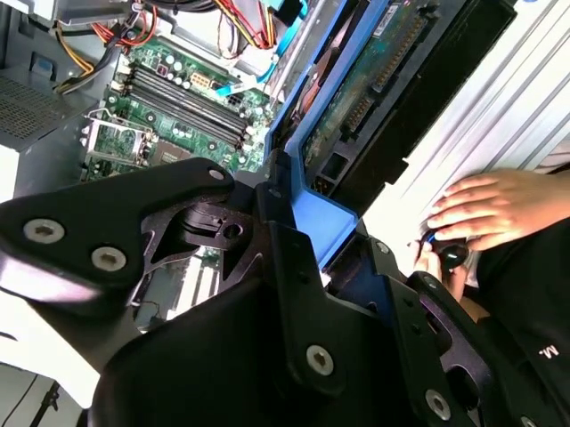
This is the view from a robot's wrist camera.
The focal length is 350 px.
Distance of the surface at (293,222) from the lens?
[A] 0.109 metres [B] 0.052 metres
A
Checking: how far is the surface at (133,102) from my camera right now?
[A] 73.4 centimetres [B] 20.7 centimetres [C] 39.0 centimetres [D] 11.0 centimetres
C
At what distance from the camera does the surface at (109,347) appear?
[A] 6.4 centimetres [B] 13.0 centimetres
A
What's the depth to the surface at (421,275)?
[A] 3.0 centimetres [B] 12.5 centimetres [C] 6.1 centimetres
B
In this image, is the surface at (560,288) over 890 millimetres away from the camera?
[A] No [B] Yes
A
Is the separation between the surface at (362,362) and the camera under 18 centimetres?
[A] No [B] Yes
B
